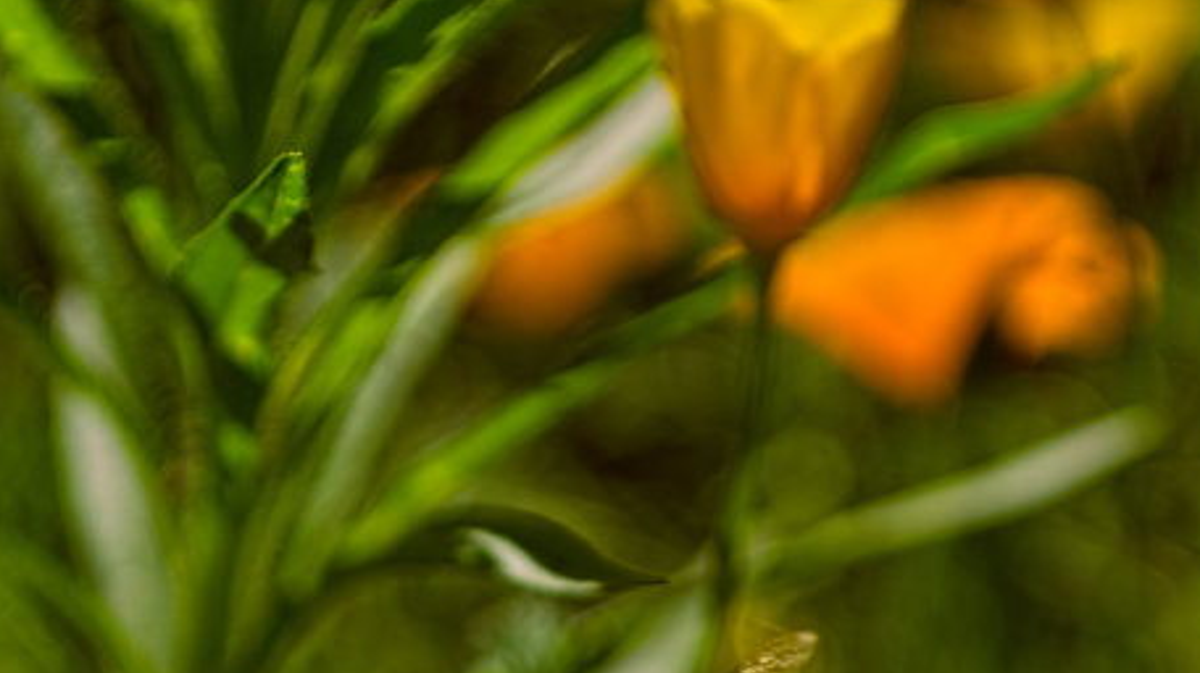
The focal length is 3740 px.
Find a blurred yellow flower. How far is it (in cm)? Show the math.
Location: (964, 279)
Edges: (775, 308), (1153, 251)
Span in the image = √((1153 − 775)² + (308 − 251)²) = 382 px
Real span ≈ 4.4 cm
Depth = focal length × real span / span in the image = 3740 × 4.4 / 382 = 43.1 cm
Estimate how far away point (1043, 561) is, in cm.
48.5
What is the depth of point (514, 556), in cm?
27.2
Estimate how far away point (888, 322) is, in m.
0.426
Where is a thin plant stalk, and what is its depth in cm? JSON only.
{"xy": [738, 479], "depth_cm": 29.5}
